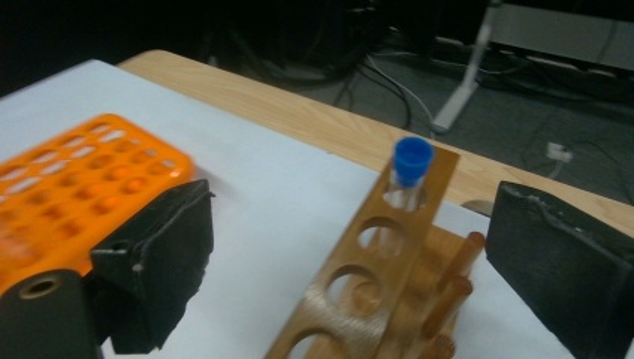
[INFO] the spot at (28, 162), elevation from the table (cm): 4.8
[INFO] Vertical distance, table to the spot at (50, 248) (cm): 4.8
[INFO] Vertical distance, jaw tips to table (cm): 12.7
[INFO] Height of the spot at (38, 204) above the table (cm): 4.8
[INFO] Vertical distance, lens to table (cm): 21.3
